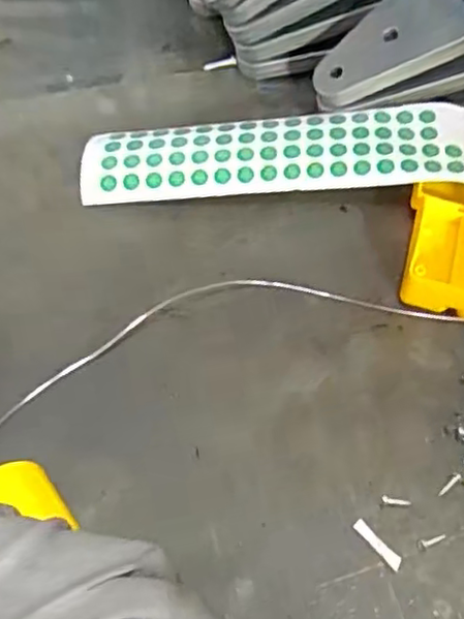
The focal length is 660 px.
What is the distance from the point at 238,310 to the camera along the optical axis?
36.3 centimetres

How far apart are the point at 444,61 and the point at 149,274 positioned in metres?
0.20

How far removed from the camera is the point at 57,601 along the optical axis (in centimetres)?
21.3

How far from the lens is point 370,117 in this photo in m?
0.40

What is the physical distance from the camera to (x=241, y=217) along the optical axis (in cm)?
39.5

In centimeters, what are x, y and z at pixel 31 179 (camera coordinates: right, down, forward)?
(-11.2, -7.0, 42.0)

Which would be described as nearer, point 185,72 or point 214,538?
point 214,538

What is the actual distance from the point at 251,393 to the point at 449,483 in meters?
0.11

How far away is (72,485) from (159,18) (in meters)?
0.36

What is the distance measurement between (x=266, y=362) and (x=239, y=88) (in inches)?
8.14

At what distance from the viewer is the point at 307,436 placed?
0.32 m

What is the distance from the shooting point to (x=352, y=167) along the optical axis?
382mm

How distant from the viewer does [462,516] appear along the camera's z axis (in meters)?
0.29

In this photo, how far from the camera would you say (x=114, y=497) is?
30.4 centimetres

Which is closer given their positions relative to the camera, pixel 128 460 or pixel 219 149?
pixel 128 460

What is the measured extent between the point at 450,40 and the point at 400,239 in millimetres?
110

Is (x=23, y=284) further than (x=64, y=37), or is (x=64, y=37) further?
(x=64, y=37)

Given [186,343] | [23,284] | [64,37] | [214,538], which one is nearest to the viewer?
[214,538]

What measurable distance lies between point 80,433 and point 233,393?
0.07 meters

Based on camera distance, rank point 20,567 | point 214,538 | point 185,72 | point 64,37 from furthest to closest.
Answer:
point 64,37, point 185,72, point 214,538, point 20,567

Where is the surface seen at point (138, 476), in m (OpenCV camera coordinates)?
(-0.043, 0.080, 0.311)

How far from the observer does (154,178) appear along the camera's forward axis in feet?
1.32

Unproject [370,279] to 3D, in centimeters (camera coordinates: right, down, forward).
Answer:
(7.7, -1.5, 36.7)
